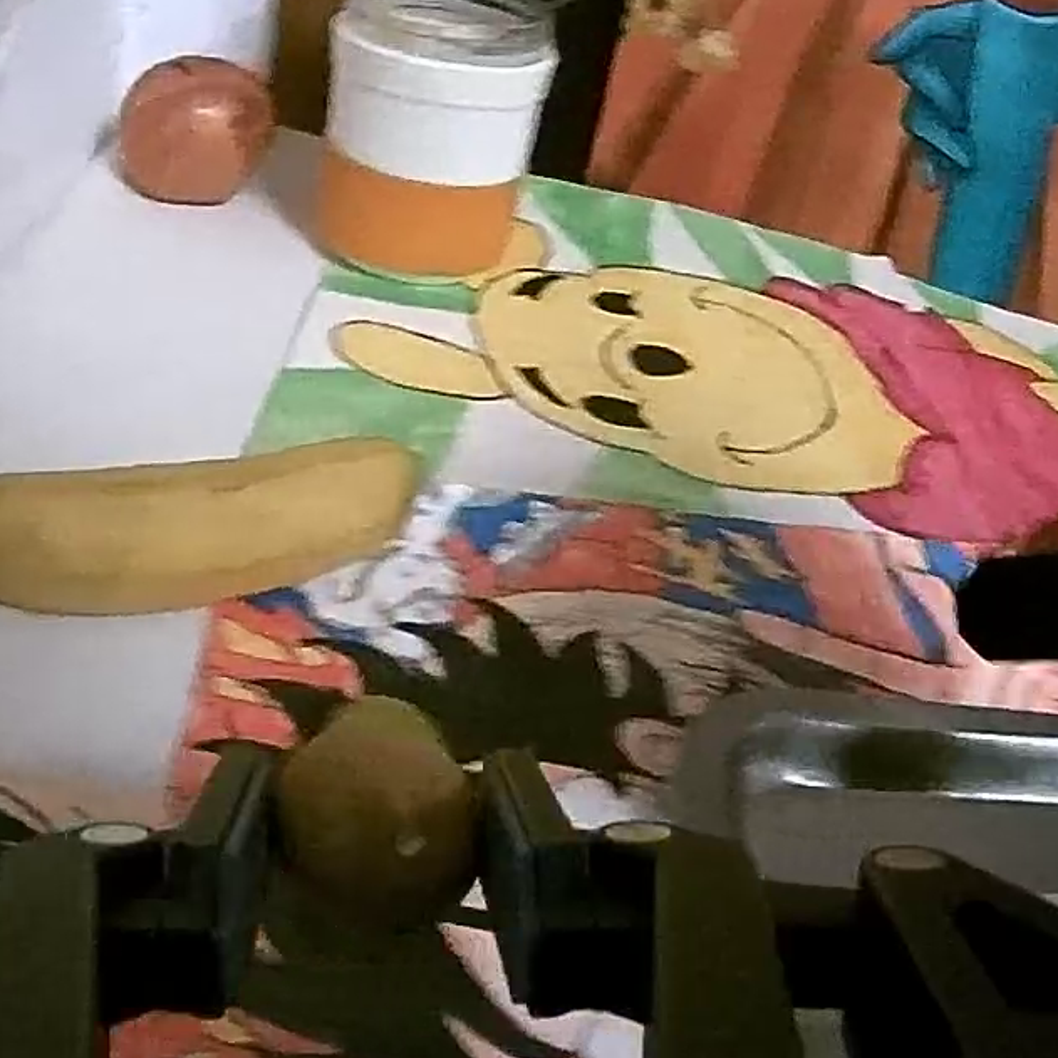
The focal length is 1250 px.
Input: The jar near x=441, y=62 or the brown fruit near x=376, y=803: which is more compact in the real world?
Output: The brown fruit
Input: in terms of distance from the camera, is the brown fruit near x=376, y=803 farther or closer than the jar near x=441, y=62?
Output: Closer
Input: The brown fruit near x=376, y=803 won't move. To reach it, does the jar near x=441, y=62 go up or down in the image?
Output: Down
